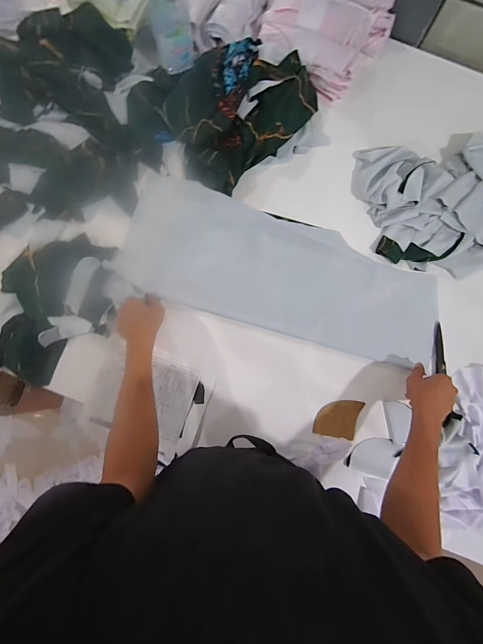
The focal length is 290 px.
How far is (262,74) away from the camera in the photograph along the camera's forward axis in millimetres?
671

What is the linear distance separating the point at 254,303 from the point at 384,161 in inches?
18.42

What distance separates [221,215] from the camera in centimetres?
66.6

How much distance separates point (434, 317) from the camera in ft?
2.216

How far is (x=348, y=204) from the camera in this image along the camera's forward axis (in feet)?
2.414

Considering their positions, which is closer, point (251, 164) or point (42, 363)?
point (42, 363)

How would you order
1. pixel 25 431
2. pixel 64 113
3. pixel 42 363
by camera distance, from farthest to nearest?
pixel 25 431 → pixel 64 113 → pixel 42 363

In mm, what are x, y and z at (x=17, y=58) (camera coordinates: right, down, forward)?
(-472, -555, 613)

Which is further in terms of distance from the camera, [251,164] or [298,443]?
[251,164]

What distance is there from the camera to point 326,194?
740 millimetres

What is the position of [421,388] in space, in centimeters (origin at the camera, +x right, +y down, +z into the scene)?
(34.4, 12.8, 55.6)

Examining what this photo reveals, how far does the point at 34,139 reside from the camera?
67.0 cm

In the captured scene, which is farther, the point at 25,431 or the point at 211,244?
the point at 25,431

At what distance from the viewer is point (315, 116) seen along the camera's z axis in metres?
0.754

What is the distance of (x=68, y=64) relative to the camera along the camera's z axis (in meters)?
0.630

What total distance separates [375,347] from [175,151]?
2.209 feet

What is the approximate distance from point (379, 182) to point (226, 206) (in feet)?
1.193

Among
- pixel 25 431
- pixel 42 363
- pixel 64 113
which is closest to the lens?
pixel 42 363

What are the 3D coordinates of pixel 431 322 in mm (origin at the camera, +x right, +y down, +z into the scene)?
(441, 2, 674)

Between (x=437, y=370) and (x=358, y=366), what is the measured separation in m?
0.186

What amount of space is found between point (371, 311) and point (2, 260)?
85.1 cm

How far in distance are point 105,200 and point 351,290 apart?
2.020 ft

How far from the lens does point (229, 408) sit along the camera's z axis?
622 mm
